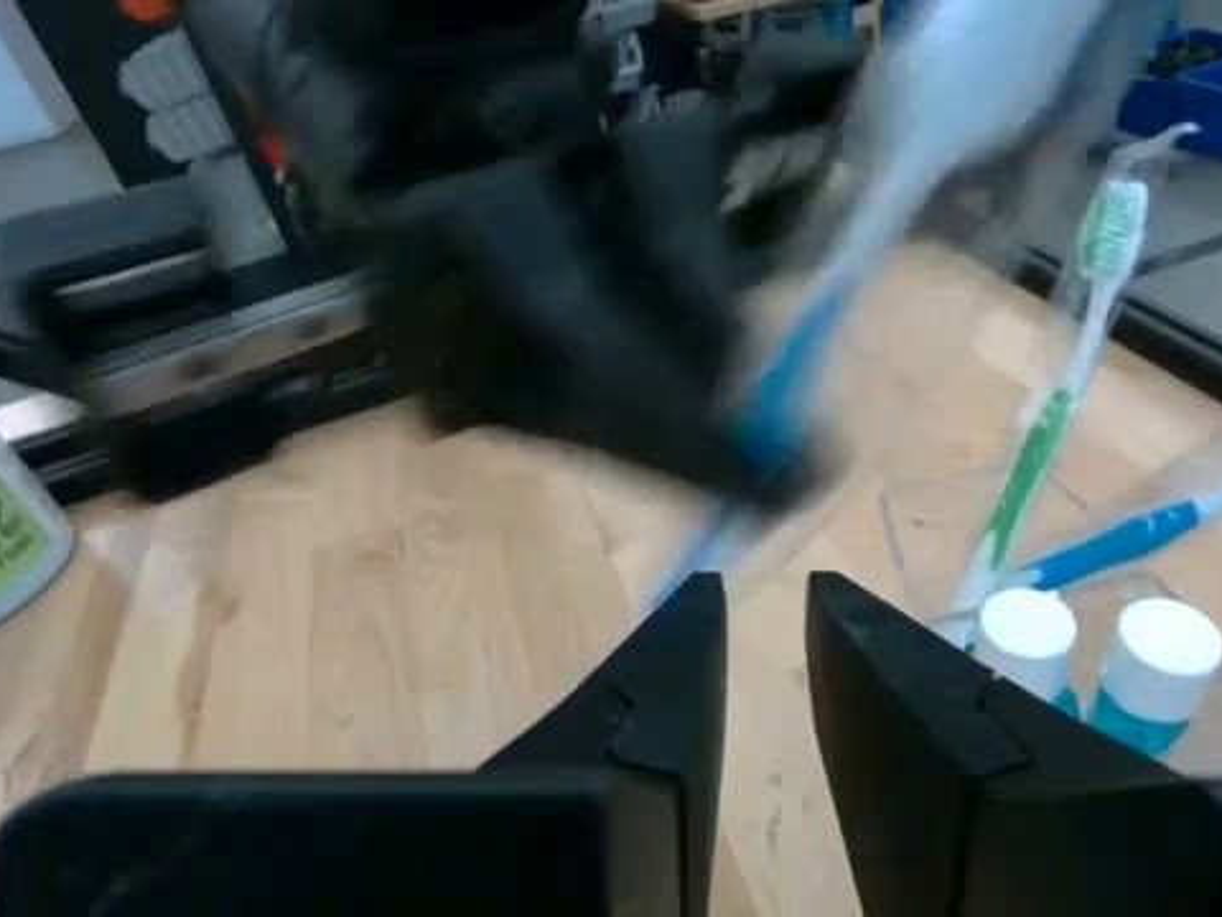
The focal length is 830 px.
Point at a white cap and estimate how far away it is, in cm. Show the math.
Location: (1169, 650)
Edges: (1144, 719), (1183, 603)
Apparent size = sqrt((1183 - 1144)**2 + (719 - 603)**2) = 122 px
True size ~ 2.9 cm
Distance from the camera = focal length * true size / apparent size = 830 * 2.9 / 122 = 19.7 cm
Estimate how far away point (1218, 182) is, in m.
2.426
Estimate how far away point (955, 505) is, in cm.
37.3
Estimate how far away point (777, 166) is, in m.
0.199
